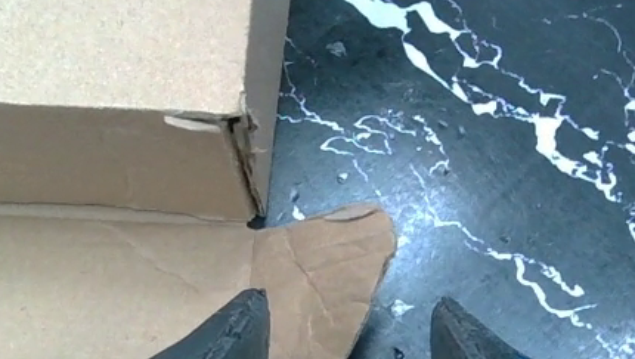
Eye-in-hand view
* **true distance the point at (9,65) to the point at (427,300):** 0.119 m
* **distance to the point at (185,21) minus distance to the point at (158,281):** -0.042 m
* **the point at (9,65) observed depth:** 0.136 m
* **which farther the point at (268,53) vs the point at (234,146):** The point at (268,53)
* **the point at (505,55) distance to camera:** 0.211 m
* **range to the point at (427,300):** 0.179 m
